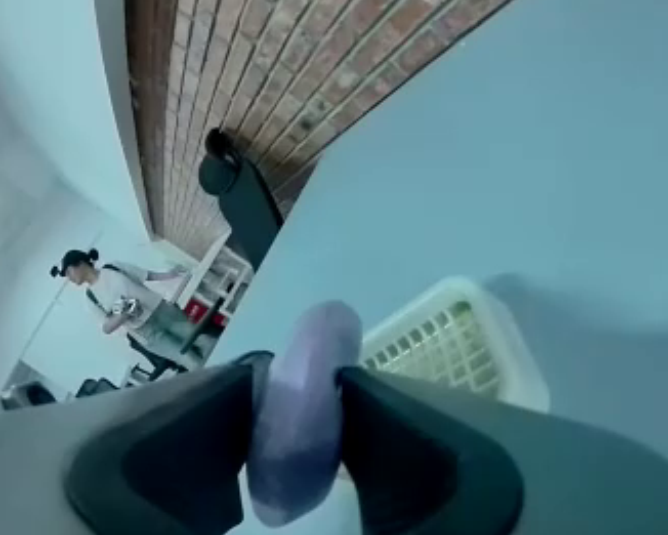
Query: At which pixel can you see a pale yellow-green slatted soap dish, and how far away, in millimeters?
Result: (470, 339), 157 millimetres
